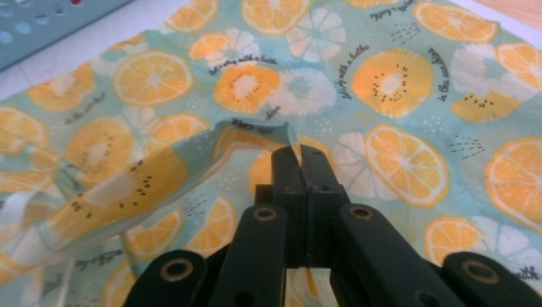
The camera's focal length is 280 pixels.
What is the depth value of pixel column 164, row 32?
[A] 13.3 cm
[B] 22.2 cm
B

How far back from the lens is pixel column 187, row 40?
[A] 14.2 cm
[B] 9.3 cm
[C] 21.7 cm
C

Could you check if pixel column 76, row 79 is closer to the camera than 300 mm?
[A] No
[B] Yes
B

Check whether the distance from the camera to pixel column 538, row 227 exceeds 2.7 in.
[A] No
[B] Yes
B

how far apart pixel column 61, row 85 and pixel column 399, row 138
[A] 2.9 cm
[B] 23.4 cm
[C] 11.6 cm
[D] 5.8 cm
B

